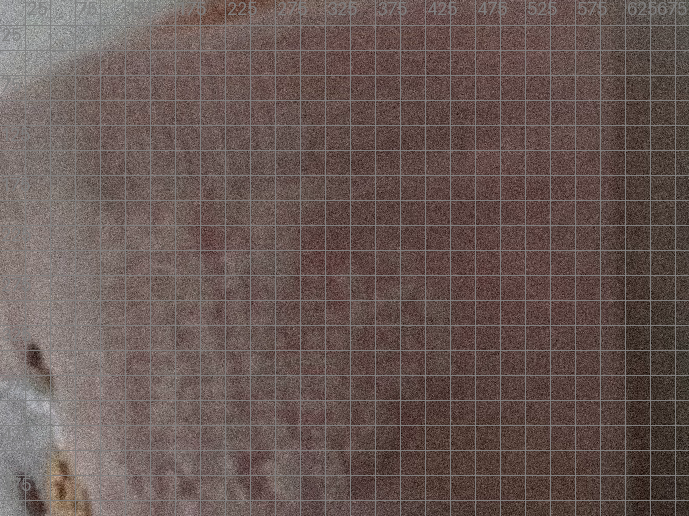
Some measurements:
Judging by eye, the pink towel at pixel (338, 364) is 10.4 centimeters from the camera.
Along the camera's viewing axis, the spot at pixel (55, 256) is 12.7 centimeters out.
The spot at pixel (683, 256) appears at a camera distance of 11.8 centimeters.
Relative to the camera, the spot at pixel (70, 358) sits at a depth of 12.6 centimeters.
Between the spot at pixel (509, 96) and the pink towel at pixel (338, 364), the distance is 2.7 centimeters.
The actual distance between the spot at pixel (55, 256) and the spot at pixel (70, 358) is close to 1.0 centimeters.
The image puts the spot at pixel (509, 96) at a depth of 10.3 centimeters.
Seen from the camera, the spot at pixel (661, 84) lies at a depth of 11.8 centimeters.
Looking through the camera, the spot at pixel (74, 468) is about 13.0 centimeters away.
